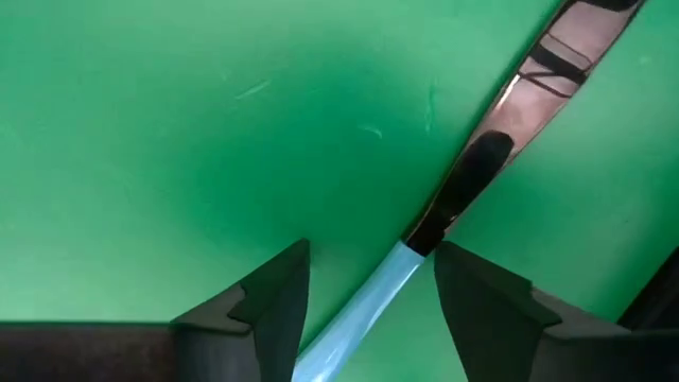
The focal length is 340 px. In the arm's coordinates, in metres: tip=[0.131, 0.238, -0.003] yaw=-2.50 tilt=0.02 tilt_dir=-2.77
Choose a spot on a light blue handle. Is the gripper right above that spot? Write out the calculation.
Light blue handle: pixel (326, 354)
Where the gripper would land: (372, 246)
Offset right in the picture ≈ -0.016 m
Offset up in the picture ≈ -0.041 m
Picture right, in the arm's axes = (cos(yaw), sin(yaw)) = (cos(-2.50), sin(-2.50)) = (-0.801, -0.598)
Picture up, in the arm's axes = (-sin(yaw), cos(yaw)) = (0.598, -0.801)
Move = offset right × picture right + offset up × picture up = -0.016 × (-0.801, -0.598) + (-0.041) × (0.598, -0.801) = (-0.012, 0.042) m
Goal = tip + move = (0.131, 0.238) + (-0.012, 0.042) = (0.119, 0.280) m
Length of the move = √((-0.012)² + 0.042²) = 0.044 m
Lined up (within 0.02 m)? 0.044 ≥ 0.02, so no
